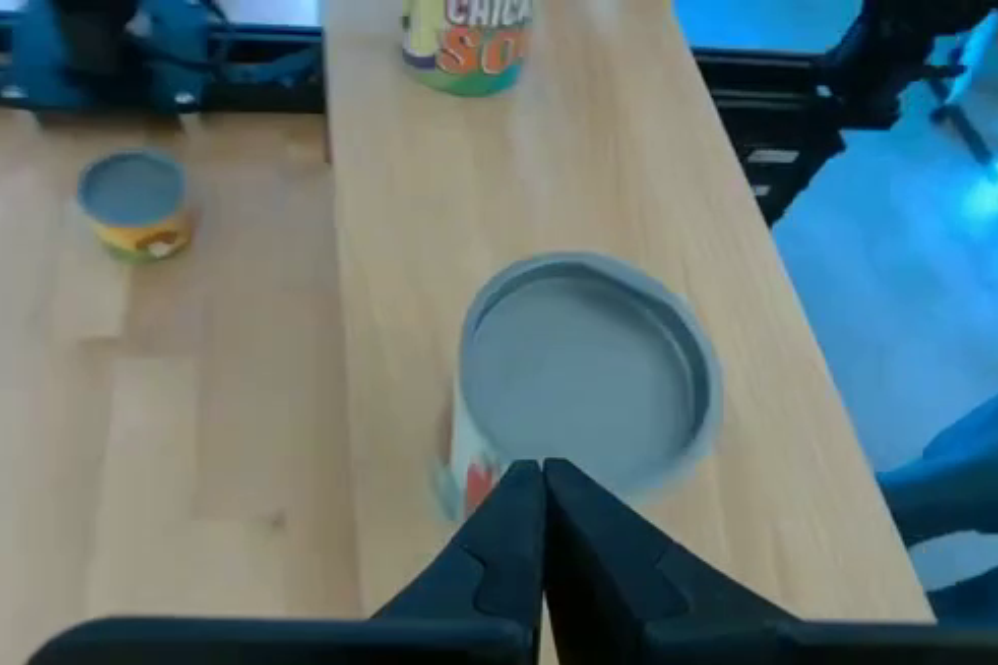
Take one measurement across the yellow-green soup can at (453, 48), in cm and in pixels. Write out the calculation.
True size: about 5.7 cm
Edges: (403, 48), (525, 48)
Size in the image = 525 - 403 = 122 px
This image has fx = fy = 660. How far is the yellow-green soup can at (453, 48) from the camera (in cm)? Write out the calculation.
Depth = focal length * true size / size in the image = 660 * 5.7 / 122 = 30.8 cm
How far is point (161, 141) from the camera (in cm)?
46.8
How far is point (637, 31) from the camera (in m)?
0.361
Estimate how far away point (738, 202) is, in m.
0.308
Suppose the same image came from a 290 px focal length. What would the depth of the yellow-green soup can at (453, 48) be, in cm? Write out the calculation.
Depth = focal length * true size / size in the image = 290 * 5.7 / 122 = 13.5 cm
